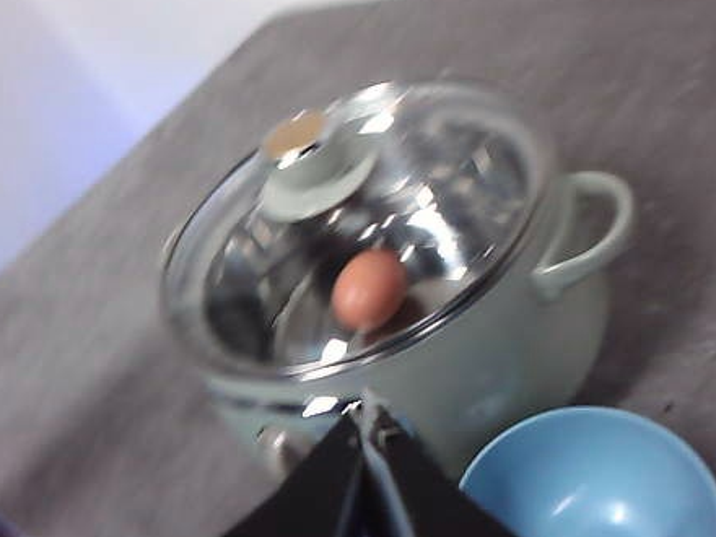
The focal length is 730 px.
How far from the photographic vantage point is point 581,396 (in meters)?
0.428

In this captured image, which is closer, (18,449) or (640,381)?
(640,381)

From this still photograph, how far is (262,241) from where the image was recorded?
48.2 cm

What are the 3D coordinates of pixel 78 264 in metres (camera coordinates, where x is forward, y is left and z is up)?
(0.810, 0.305, 0.004)

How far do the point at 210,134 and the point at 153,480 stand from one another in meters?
0.489

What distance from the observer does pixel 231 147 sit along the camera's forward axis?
0.854 m

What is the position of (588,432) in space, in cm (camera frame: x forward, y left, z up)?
(35.7, -11.3, -8.0)

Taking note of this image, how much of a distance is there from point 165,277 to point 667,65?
0.438m

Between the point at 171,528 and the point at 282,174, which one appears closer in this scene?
the point at 282,174

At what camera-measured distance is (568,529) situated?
364 millimetres

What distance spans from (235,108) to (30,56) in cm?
69.3

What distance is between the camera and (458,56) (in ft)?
2.524

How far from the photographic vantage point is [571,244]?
358 mm

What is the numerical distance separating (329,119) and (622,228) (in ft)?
0.506

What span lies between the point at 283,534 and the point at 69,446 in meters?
0.570

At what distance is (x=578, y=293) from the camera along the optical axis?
371 millimetres

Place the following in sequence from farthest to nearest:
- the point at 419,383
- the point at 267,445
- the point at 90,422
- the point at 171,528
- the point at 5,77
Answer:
the point at 5,77 → the point at 90,422 → the point at 171,528 → the point at 267,445 → the point at 419,383

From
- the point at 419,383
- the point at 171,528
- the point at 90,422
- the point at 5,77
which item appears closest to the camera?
the point at 419,383

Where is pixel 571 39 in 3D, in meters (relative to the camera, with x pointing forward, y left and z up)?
(0.696, -0.201, 0.215)

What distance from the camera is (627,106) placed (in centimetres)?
59.2

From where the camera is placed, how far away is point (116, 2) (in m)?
1.287

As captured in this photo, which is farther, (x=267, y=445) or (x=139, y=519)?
(x=139, y=519)

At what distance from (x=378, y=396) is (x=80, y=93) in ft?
4.365
